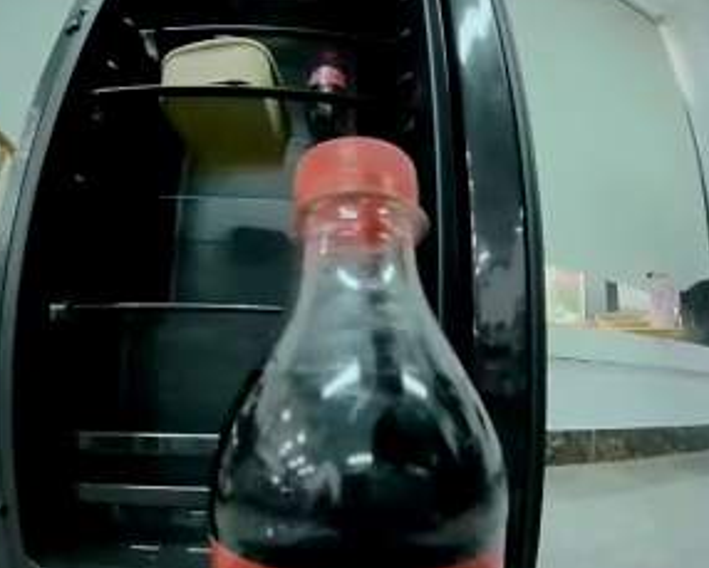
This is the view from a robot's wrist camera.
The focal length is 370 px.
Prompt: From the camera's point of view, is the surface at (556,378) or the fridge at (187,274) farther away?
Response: surface at (556,378)

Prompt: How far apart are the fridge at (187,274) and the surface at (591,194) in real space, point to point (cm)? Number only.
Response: 154.2

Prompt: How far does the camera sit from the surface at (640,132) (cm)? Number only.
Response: 164.4

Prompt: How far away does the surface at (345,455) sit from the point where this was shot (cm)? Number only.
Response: 5.5

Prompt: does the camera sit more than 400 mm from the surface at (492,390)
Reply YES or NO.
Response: NO.

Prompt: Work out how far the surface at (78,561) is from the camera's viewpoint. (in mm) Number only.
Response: 197

